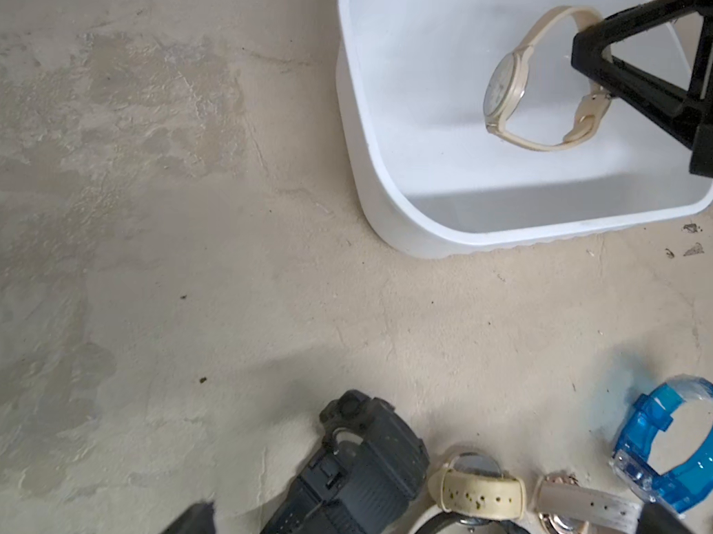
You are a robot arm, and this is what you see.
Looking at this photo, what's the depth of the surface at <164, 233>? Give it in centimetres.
24cm
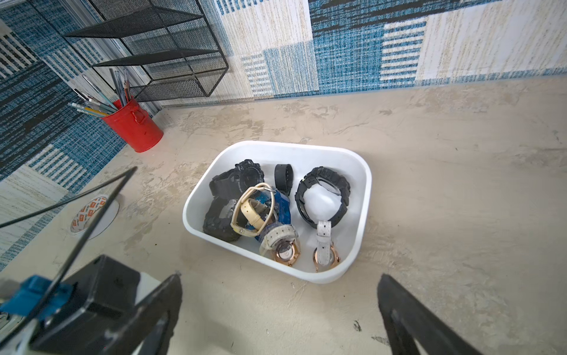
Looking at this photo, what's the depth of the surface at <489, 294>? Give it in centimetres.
20cm
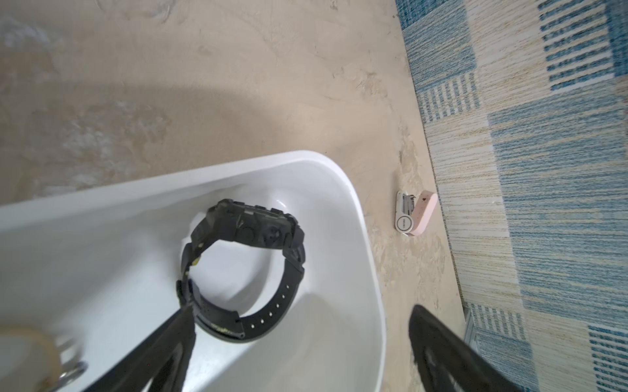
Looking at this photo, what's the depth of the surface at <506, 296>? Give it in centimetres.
47cm
